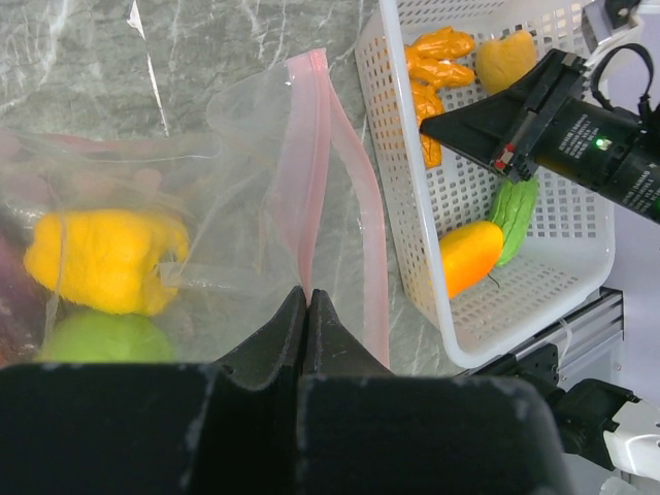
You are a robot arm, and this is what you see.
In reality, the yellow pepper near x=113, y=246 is 80 mm wide.
